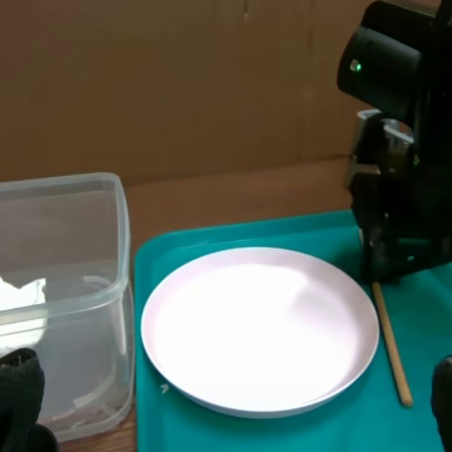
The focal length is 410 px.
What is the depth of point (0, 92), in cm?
50.2
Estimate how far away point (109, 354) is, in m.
0.246
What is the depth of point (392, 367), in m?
0.301
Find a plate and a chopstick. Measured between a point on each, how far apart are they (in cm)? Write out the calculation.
Plate: at (259, 320), depth: about 34.4 cm
Chopstick: at (398, 372), depth: about 29.6 cm
Offset in the image plane: about 10.3 cm
Depth offset = 34.4 - 29.6 = 4.8 cm
Total distance = sqrt(offset in the image plane^2 + depth offset^2) = sqrt(10.3^2 + 4.8^2) = 11.4 cm
